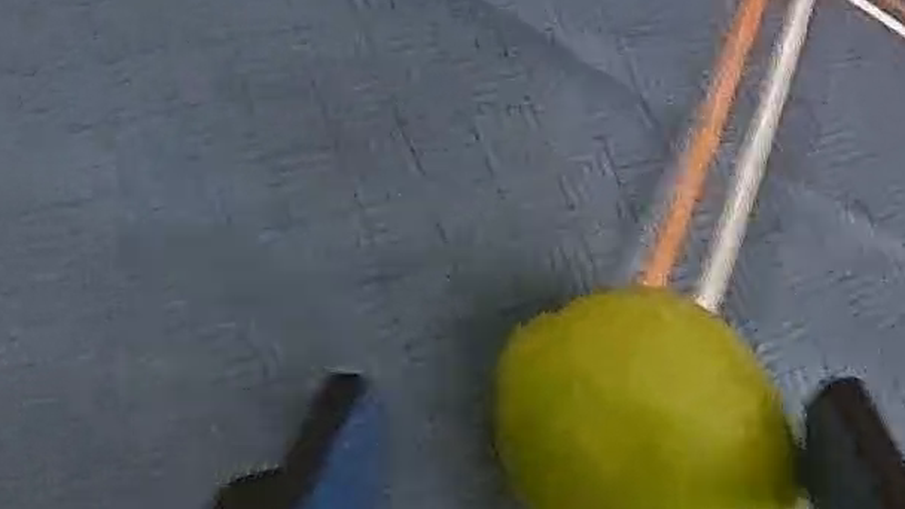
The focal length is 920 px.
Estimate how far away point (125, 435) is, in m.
0.11
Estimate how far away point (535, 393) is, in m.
0.11
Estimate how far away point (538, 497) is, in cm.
11.4
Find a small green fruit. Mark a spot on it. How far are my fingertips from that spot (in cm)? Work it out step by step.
Where the fingertips would meet: pixel (581, 387), depth ≈ 13.1 cm
Small green fruit: pixel (639, 423), depth ≈ 10.9 cm
Ahead = object depth − fingertip depth = 10.9 − 13.1 = -2.2 cm
Right of the fingertips ≈ 0.7 cm
Down from the fingertips ≈ -0.1 cm
Total distance = √(ahead² + right² + down²) = √((-2.2)² + 0.7² + (-0.1)²) = 2.3 cm
